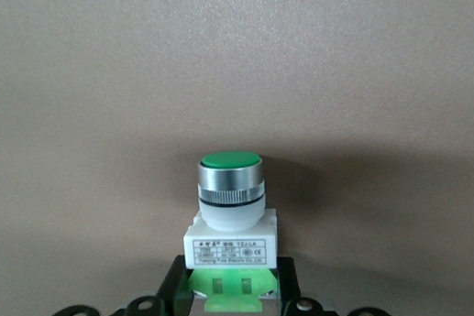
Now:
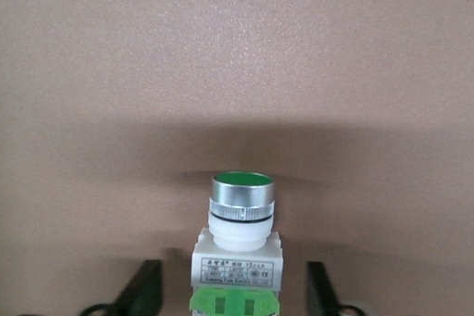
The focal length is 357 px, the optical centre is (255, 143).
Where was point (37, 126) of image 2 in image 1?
out of view
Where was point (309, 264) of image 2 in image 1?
on the gripper
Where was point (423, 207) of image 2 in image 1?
out of view
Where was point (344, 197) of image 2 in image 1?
out of view
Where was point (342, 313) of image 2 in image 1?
on the gripper
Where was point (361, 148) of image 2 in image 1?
out of view
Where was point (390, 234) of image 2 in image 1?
out of view
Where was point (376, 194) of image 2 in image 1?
out of view
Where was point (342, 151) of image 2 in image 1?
out of view
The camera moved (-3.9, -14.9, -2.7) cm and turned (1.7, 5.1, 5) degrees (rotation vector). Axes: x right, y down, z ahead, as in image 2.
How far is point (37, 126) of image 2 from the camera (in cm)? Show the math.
Match in image 1: out of view, so can't triangulate
Estimated depth ≈ 16.1 cm
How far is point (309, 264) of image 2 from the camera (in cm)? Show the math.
Match in image 1: it moves with the camera, so can't triangulate
Estimated depth ≈ 15.2 cm
